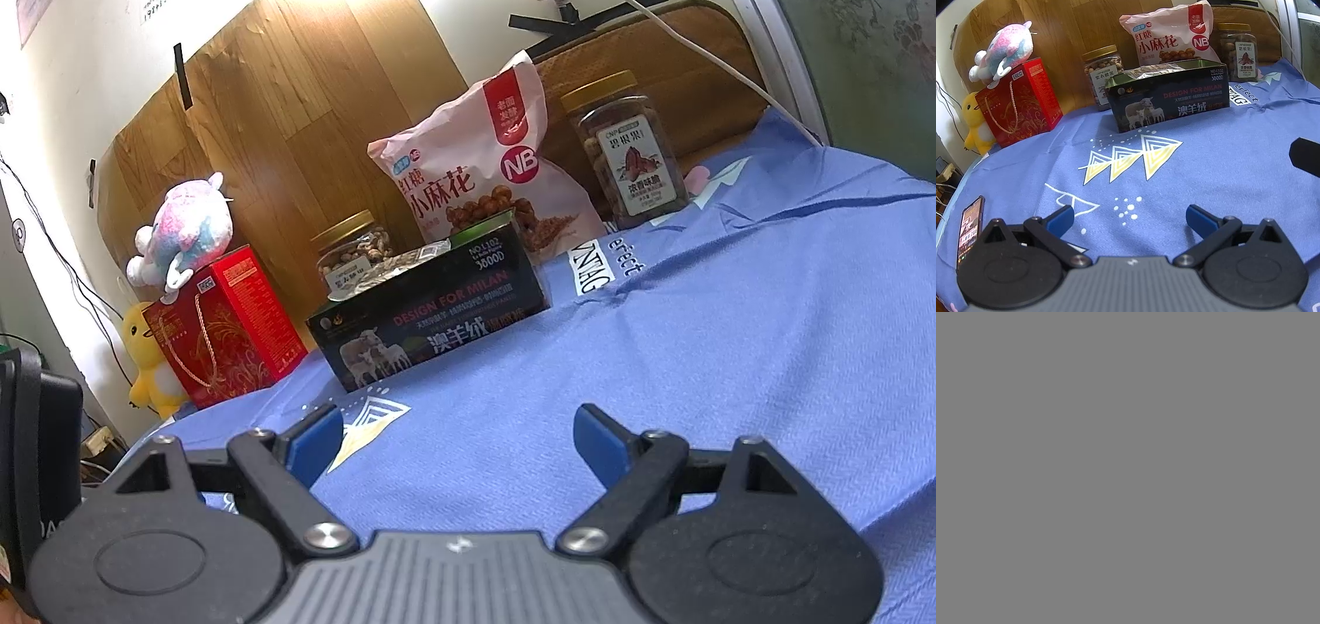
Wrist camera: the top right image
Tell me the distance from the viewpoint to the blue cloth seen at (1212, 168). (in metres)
0.179 metres.

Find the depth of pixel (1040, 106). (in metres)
0.367 metres.

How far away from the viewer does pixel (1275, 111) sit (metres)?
0.220 metres.

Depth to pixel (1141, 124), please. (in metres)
0.273 metres.

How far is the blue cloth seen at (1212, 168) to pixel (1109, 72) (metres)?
0.308 metres.

